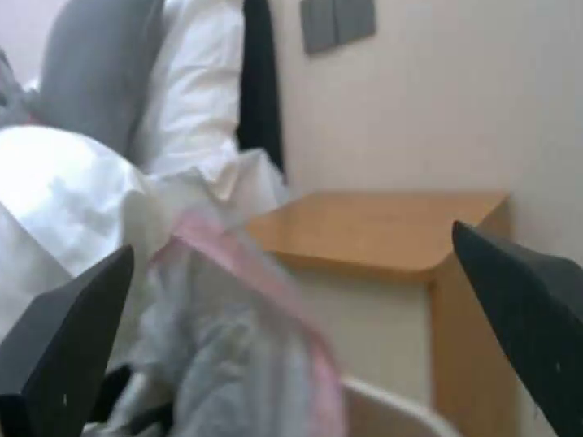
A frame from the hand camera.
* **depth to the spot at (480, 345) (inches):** 22.2
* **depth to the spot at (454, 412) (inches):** 18.9
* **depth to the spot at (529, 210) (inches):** 26.2
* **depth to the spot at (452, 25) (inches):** 27.0
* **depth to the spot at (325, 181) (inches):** 35.9
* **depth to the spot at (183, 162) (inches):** 30.6
